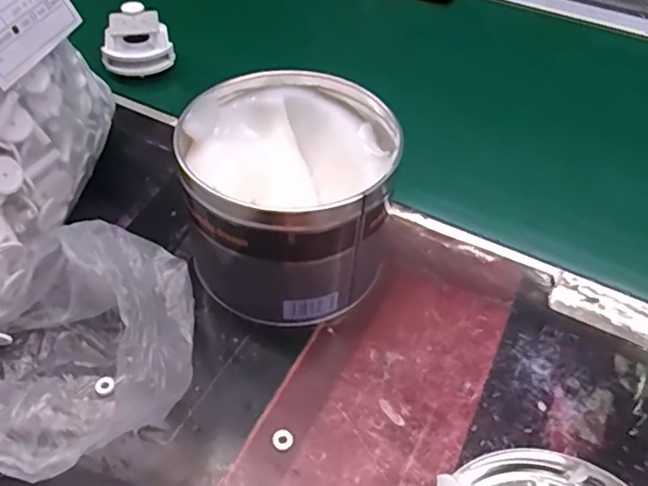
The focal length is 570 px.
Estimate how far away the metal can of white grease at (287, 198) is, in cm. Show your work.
Edges: (287, 70), (287, 326)
Real size: about 16.1 cm
Size in the image = 326 - 70 = 256 px
Depth = focal length * real size / size in the image = 570 * 16.1 / 256 = 35.8 cm
